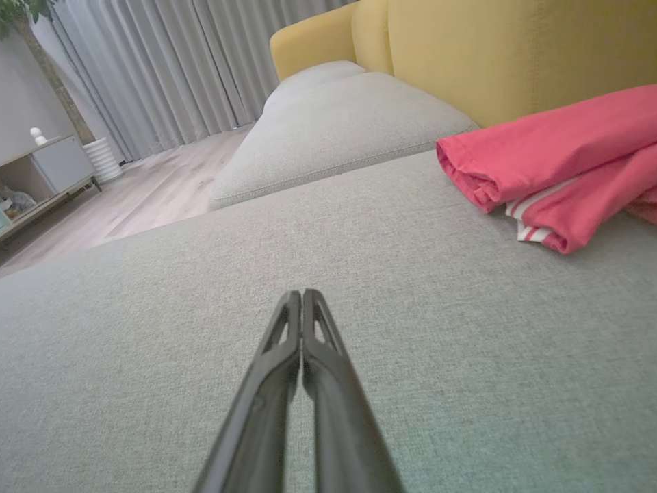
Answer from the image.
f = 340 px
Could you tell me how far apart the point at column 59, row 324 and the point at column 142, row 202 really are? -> approx. 80.6 inches
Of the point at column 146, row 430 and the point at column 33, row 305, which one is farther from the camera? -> the point at column 33, row 305
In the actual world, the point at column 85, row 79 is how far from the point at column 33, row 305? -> approx. 157.5 inches
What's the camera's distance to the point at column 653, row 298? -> approx. 7.2 inches
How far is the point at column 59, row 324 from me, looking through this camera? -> approx. 11.4 inches
